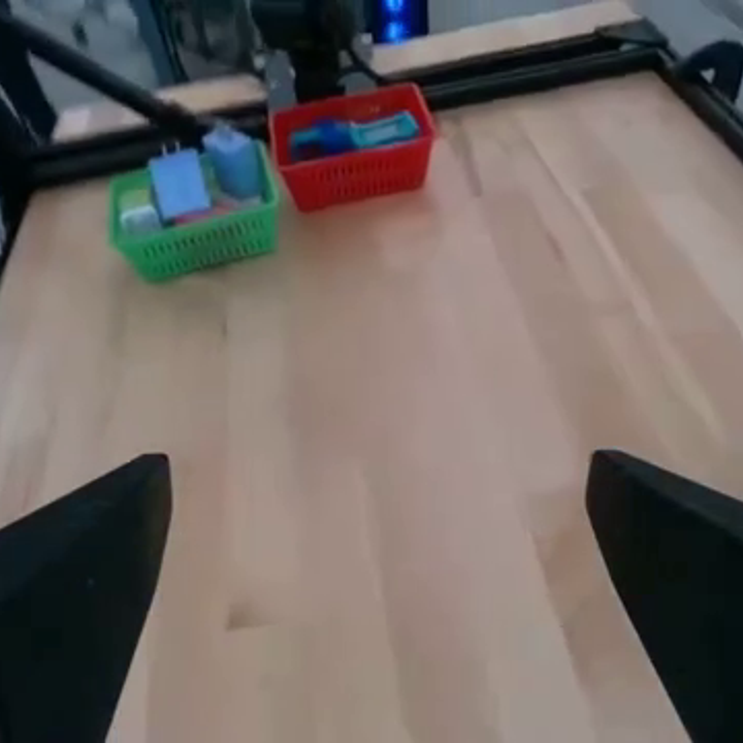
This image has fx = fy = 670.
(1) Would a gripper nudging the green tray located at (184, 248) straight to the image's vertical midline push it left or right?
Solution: Right
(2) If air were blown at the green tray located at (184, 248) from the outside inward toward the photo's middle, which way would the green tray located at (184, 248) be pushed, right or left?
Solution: Right
